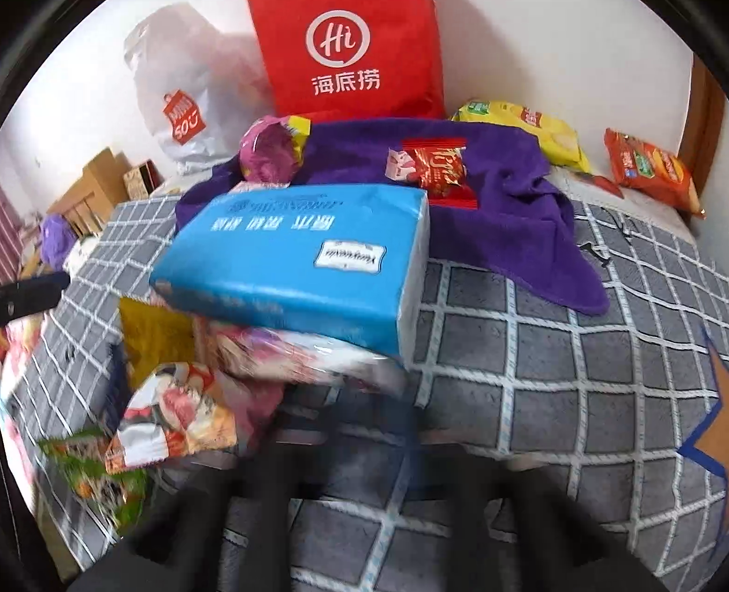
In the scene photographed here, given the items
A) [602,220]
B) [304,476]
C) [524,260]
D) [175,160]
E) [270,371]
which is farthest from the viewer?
[175,160]

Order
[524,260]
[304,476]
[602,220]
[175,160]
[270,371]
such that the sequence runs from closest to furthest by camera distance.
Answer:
[304,476], [270,371], [524,260], [602,220], [175,160]

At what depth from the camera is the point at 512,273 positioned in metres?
0.163

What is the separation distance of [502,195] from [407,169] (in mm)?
86

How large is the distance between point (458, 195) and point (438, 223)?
0.066m

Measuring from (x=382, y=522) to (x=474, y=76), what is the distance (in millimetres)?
502

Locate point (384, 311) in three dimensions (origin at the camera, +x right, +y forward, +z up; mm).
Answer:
(7, 100, -5)

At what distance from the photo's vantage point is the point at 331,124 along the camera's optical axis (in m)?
0.326

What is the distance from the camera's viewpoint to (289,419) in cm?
13.0

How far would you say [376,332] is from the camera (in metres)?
0.107

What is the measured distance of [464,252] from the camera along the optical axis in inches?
6.81

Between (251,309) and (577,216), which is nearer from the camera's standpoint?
(251,309)

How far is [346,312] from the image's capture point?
10.4 cm

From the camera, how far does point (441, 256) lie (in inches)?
7.22

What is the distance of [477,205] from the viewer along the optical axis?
20.8 cm

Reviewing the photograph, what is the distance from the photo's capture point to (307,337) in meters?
0.122

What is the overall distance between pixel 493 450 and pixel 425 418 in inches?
1.43

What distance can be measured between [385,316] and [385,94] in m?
0.316

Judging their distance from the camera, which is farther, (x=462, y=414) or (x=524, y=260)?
(x=524, y=260)

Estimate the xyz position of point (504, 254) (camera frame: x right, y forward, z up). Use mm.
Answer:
(85, 159, 26)

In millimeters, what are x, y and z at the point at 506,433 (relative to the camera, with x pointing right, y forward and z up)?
(66, 110, -63)

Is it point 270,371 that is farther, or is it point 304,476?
point 270,371
